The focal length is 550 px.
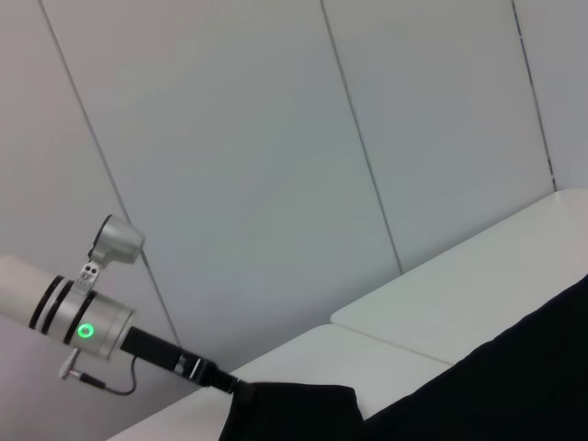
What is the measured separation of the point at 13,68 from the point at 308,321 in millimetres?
556

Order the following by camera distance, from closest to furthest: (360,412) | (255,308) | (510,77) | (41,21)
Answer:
(360,412) → (41,21) → (255,308) → (510,77)

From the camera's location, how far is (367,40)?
0.911 meters

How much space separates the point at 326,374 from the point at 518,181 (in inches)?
23.63

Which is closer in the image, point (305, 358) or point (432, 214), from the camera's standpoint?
point (305, 358)

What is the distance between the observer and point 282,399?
1.976 feet

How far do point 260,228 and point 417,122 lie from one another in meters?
0.337

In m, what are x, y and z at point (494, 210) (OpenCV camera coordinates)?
(0.369, -0.021, 1.057)

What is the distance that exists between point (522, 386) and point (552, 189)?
0.678 metres

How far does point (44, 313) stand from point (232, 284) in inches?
14.28

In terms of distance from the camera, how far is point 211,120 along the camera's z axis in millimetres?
818

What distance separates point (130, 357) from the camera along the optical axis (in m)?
0.798

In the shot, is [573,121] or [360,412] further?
[573,121]

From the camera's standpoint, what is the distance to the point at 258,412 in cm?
58.7

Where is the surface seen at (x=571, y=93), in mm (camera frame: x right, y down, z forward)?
(485, -231, 1006)

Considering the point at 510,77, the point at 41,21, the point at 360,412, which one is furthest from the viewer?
the point at 510,77

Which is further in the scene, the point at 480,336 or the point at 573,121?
the point at 573,121

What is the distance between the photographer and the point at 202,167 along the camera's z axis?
2.689 ft

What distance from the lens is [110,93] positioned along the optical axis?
2.486 ft

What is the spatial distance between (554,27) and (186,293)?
0.774 meters

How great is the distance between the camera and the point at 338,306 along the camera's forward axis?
0.934 m

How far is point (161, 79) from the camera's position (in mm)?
783

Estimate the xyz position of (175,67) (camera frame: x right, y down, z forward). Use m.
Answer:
(-0.175, -0.218, 0.789)
